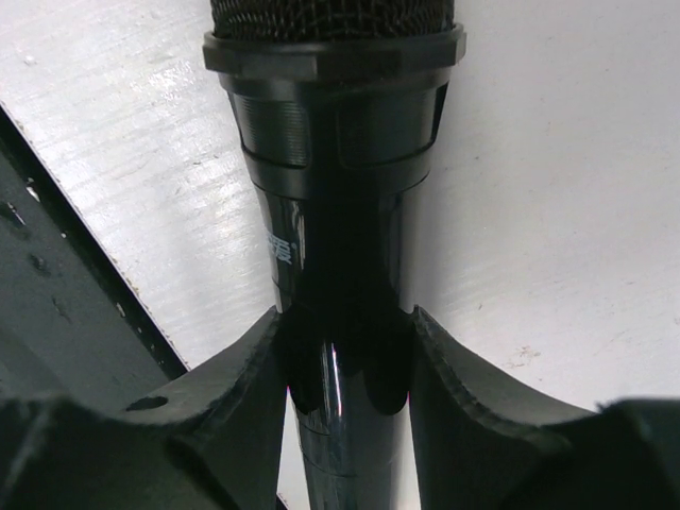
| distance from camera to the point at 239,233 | 14 cm |
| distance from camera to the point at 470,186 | 14 cm |
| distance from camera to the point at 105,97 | 12 cm |
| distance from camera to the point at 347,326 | 11 cm |
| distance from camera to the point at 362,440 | 13 cm |
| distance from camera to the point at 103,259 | 15 cm |
